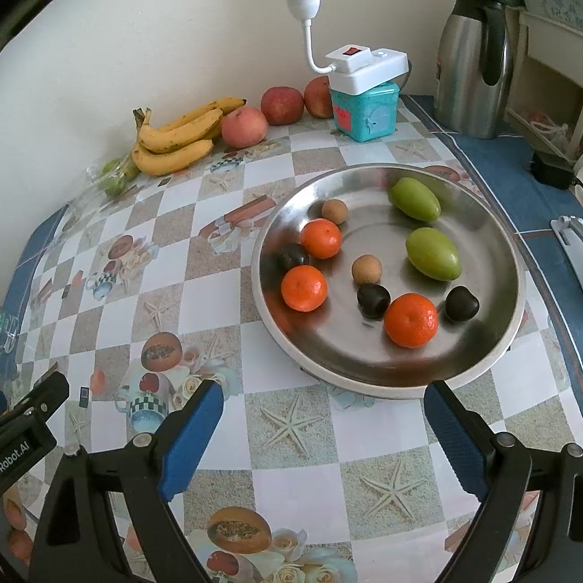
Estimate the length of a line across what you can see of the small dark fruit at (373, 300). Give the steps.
Real size ~ 2.7 cm
Edges: (373, 284), (373, 318)
Apparent size = 318 - 284 = 34 px
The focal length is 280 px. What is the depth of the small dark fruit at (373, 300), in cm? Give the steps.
Distance from the camera = focal length * real size / apparent size = 280 * 2.7 / 34 = 22.2 cm
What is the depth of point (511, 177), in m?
0.286
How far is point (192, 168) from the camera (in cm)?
36.6
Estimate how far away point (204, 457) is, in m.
0.187
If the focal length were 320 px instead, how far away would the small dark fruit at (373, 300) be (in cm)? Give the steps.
Distance from the camera = focal length * real size / apparent size = 320 * 2.7 / 34 = 25.4 cm
